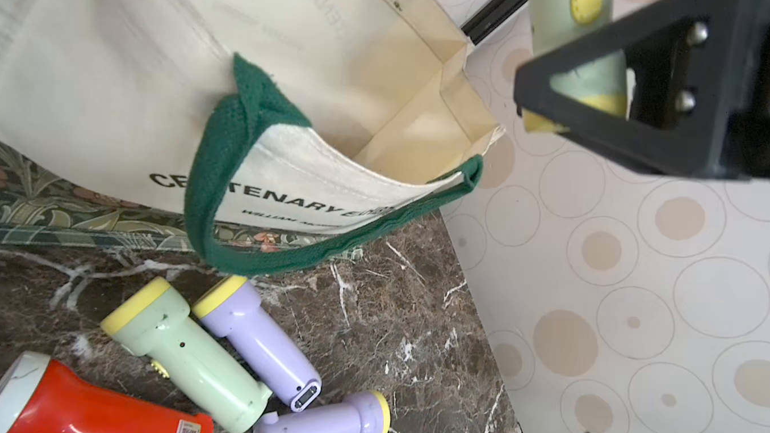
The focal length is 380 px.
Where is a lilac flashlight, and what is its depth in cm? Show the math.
Location: (231, 315)
Opposite edges: (212, 288), (312, 399)
Apparent size = √((312 − 212)² + (399 − 288)²) = 149 px
Physical size ≈ 11.8 cm
Depth = focal length × physical size ÷ apparent size = 380 × 11.8 ÷ 149 = 30.1 cm
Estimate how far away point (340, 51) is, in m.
0.373
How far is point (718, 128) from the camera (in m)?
0.127
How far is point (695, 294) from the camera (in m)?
0.536
